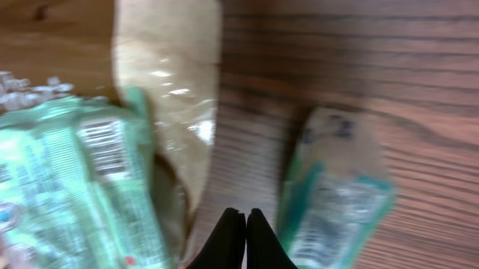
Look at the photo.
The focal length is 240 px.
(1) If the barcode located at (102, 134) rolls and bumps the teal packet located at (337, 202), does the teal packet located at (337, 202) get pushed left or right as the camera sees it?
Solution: right
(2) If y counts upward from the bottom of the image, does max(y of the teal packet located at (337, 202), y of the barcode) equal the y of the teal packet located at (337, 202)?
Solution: no
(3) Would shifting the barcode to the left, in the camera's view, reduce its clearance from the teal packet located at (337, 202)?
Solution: no
